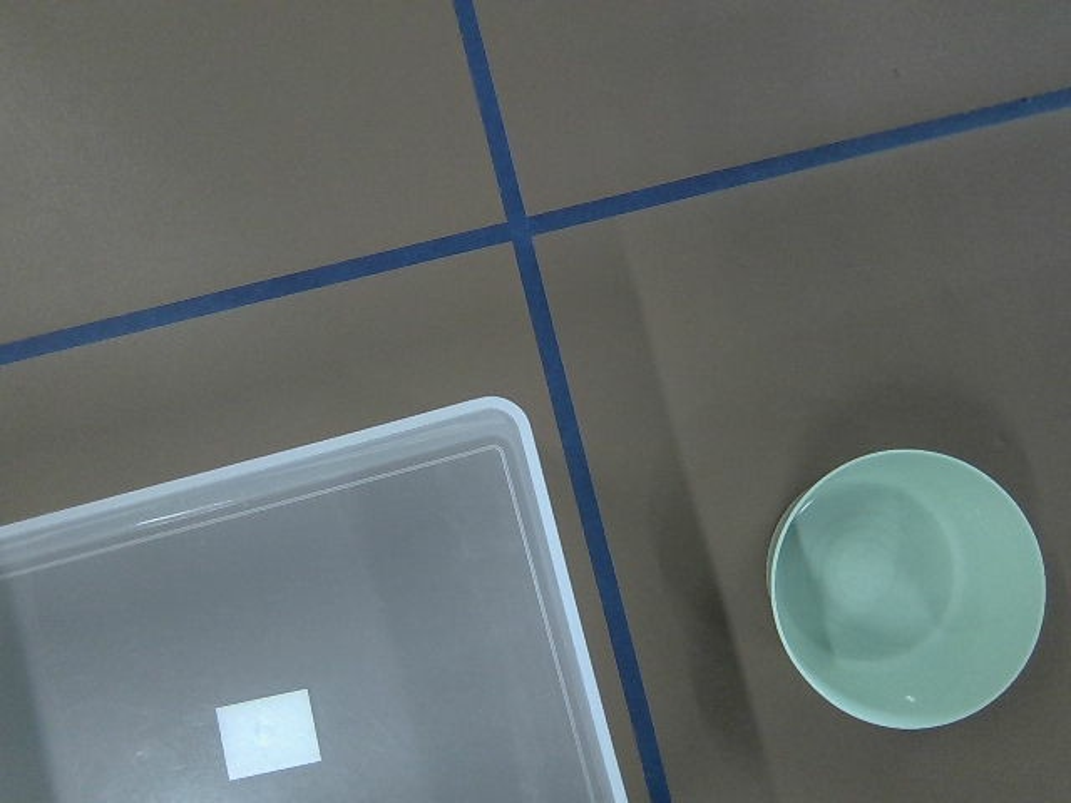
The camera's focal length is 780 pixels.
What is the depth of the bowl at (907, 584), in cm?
34.3
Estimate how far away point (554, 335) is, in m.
0.382
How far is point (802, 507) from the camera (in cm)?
37.1
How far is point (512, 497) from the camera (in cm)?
37.6
